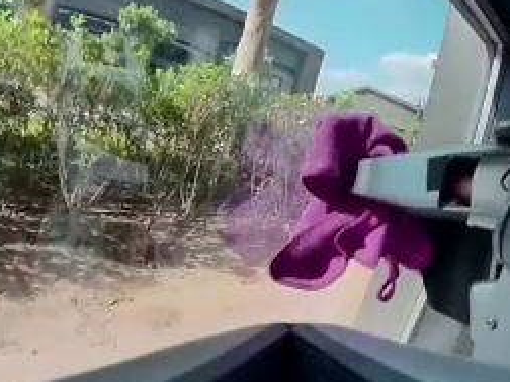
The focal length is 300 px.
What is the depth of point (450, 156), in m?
0.149
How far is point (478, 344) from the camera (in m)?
0.117
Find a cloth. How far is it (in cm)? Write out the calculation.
Position in the image: (343, 211)
Opposite edges: (307, 193), (430, 232)
Span in pixels = sqrt((430 - 307)^2 + (232 - 193)^2) = 129 px
Actual span: about 8.7 cm
Depth = focal length * actual span / span in pixels = 300 * 8.7 / 129 = 20.2 cm
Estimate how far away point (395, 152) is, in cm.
20.7
